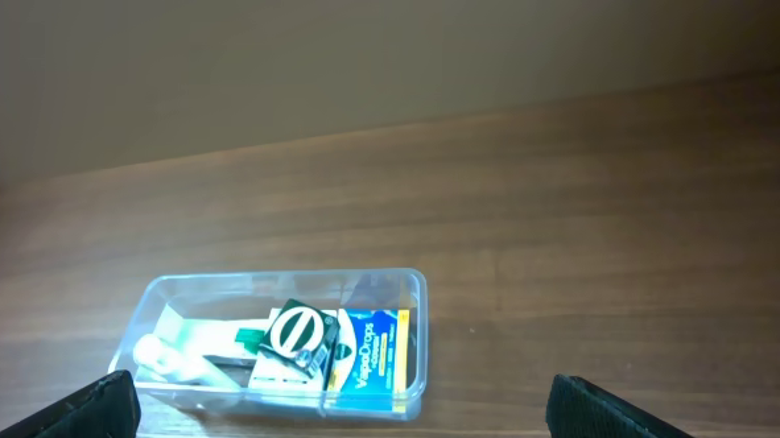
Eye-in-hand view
- how much left or right till im lined up with the green Zam-Buk box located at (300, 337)
(in inches) Leave out the unit. Positive means right.
= -2.2
- Suppose you drive the end effector forward by 8in. Would you still come up short of the green Zam-Buk box? True or false?
= true
